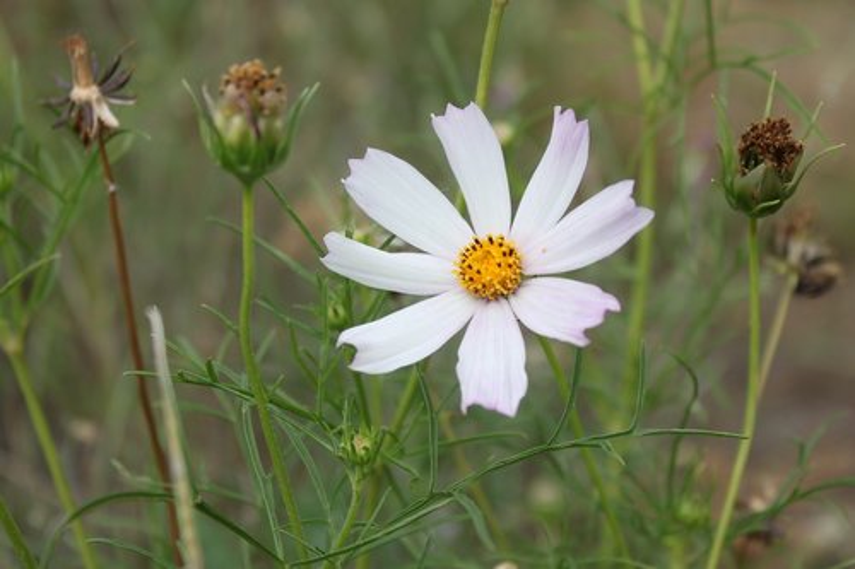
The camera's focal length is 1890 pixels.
the flower disc floret at [489, 267] width estimate = 14 mm
the green stem at [255, 375] width estimate = 2 mm
the white cosmos flower width estimate = 70 mm
